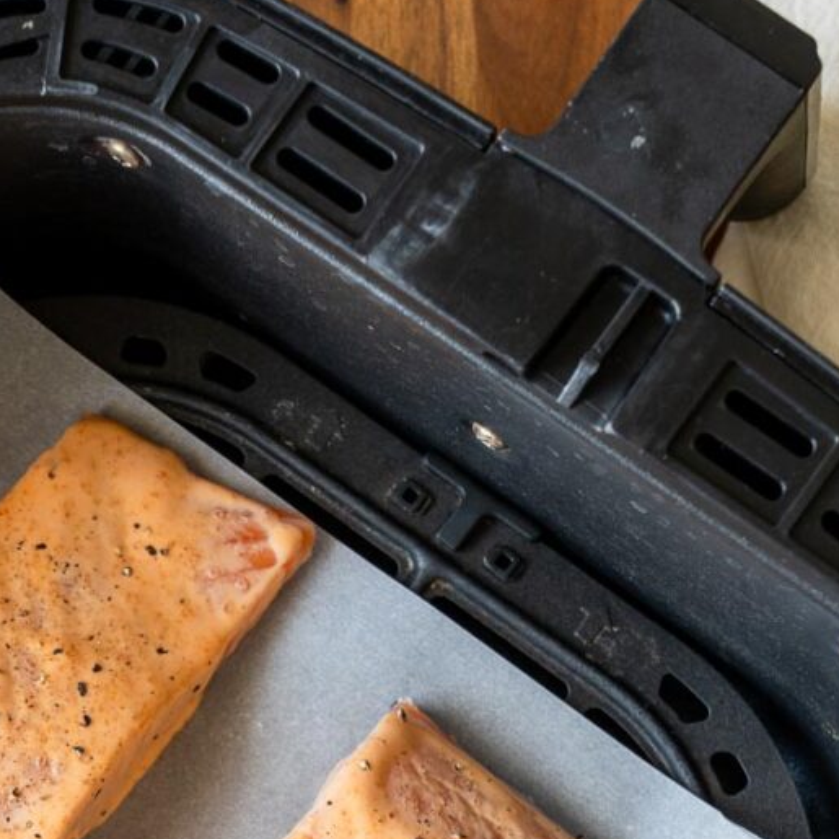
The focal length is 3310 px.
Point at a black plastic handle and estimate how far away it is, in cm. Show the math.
Pixel: (693, 114)
Endpoints: (603, 201), (787, 21)
Apparent size = sqrt((787 - 603)^2 + (201 - 21)^2) = 257 px
True size ≈ 4.6 cm
Depth = focal length * true size / apparent size = 3310 * 4.6 / 257 = 59.2 cm
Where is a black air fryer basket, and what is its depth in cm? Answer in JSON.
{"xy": [406, 442], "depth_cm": 66.5}
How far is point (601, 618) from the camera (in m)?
0.661
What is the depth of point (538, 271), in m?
0.596
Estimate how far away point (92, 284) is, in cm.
67.8
